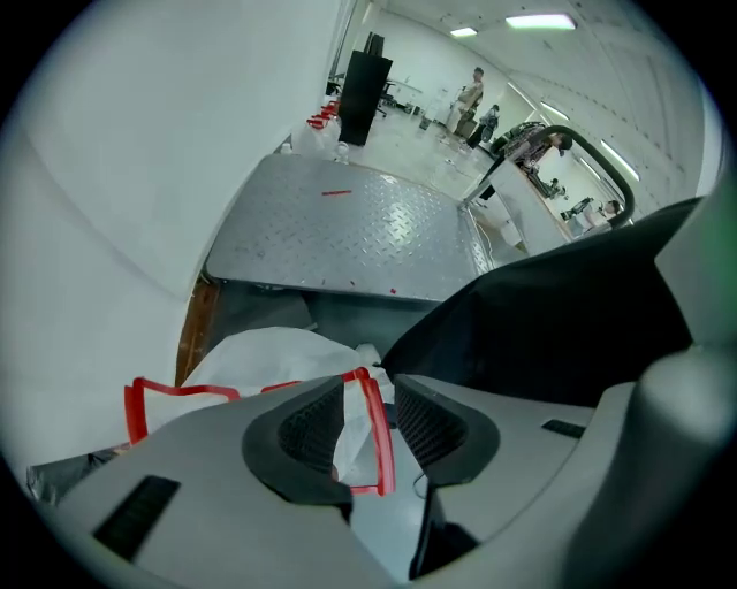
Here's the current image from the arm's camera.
Question: Need depth of the spot at pixel (271, 151) from the camera. (Unit: centimeters)
Answer: 65.5 centimeters

Question: What's the depth to the spot at pixel (410, 230), in centimeters?
Answer: 66.1 centimeters

Question: Does the gap between the lens and the spot at pixel (329, 261) exceed 100 centimeters?
Answer: no

Question: how about the spot at pixel (319, 220), is it farther than 20 centimeters from the camera
Answer: yes

